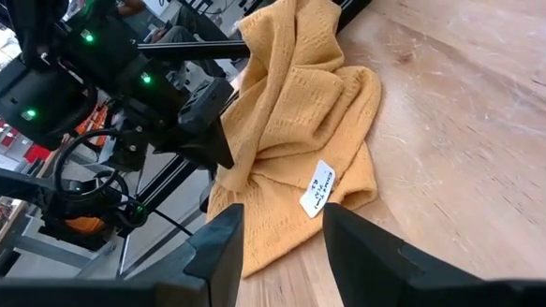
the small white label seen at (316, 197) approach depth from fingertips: 15.3cm
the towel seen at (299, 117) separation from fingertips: 21.8cm
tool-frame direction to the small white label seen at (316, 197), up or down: Down
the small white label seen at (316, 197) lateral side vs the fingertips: Right
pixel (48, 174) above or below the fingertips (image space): Above
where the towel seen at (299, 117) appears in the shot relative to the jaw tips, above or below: Above
